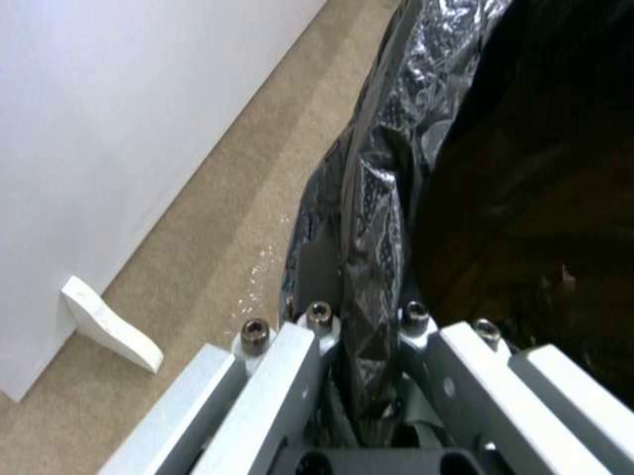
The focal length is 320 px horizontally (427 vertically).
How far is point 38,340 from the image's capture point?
1.468 feet

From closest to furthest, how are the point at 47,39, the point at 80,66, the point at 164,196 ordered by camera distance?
1. the point at 47,39
2. the point at 80,66
3. the point at 164,196

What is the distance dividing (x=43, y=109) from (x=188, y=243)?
332 mm

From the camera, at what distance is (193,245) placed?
66.2 cm

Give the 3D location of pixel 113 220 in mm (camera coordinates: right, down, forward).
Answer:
(-330, -20, 520)

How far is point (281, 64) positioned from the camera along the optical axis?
1.051 m

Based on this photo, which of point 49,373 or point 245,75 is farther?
point 245,75

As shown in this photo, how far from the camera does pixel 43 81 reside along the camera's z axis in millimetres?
342

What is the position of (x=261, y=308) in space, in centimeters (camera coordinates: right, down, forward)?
(-10.8, 10.6, 63.5)

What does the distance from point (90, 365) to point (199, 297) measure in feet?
0.611

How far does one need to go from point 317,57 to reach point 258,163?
48.7cm

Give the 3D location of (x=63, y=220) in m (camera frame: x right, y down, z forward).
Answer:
(-0.336, -0.016, 0.422)

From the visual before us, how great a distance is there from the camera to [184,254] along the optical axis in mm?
646

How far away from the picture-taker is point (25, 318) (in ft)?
1.364

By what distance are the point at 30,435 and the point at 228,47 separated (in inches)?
24.16

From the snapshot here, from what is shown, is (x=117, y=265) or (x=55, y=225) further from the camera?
(x=117, y=265)

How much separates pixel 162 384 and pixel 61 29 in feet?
1.299

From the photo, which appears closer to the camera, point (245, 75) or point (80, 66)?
point (80, 66)

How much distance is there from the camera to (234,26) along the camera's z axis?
690 millimetres

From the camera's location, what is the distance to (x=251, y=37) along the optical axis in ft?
2.578

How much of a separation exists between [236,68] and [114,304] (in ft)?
1.534

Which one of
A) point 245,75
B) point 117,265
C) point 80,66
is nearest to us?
point 80,66

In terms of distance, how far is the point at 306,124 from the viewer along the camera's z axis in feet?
3.077
